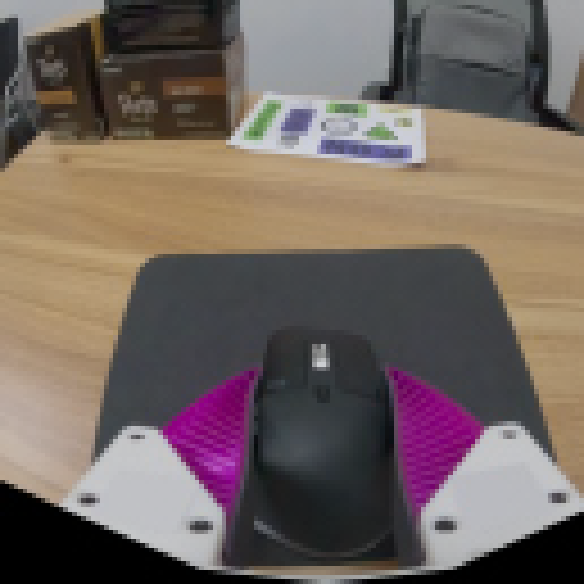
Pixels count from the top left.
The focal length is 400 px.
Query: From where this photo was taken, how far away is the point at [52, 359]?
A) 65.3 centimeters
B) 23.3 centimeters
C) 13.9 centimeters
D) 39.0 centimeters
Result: B
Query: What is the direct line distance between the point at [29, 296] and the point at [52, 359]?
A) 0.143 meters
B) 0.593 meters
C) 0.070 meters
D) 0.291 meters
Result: C
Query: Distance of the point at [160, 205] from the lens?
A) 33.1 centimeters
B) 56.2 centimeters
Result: A
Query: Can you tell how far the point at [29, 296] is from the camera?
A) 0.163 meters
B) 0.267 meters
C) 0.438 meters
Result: B
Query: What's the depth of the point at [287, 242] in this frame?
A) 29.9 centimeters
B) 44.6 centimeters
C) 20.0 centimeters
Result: A
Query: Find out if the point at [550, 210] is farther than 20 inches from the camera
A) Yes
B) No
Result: B
